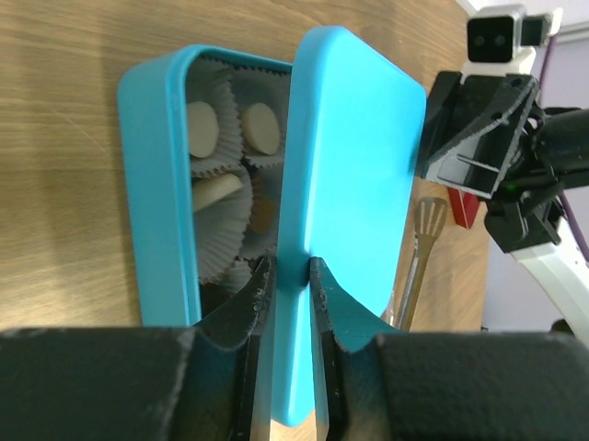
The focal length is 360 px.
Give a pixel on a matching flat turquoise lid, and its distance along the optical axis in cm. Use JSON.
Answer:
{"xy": [354, 184], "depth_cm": 18.3}

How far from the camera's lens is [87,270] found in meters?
0.189

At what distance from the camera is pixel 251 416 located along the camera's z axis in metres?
0.066

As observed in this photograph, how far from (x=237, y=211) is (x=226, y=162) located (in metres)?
0.032

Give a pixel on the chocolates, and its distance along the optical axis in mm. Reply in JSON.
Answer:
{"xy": [259, 127], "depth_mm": 240}

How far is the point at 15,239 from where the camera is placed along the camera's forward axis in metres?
0.164

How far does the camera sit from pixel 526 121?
1.021 feet

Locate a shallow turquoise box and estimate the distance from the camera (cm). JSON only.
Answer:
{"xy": [152, 184], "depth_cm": 17.4}

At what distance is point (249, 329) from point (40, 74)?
16.5 centimetres

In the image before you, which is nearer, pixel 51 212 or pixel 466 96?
pixel 51 212

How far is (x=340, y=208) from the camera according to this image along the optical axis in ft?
0.563

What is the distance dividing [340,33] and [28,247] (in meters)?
0.170

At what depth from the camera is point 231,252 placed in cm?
22.4

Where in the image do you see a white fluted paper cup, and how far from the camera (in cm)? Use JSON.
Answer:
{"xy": [222, 216], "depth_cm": 22.4}

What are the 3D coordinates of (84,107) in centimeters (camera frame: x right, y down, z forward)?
(-10.6, -5.6, 18.0)

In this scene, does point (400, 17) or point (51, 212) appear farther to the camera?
point (400, 17)

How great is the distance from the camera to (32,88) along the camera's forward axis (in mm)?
163

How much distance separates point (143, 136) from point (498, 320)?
1036 millimetres

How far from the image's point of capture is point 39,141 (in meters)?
0.167

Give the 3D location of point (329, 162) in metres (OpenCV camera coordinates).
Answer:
(0.014, -0.024, 0.151)

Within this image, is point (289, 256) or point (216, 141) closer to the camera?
point (289, 256)
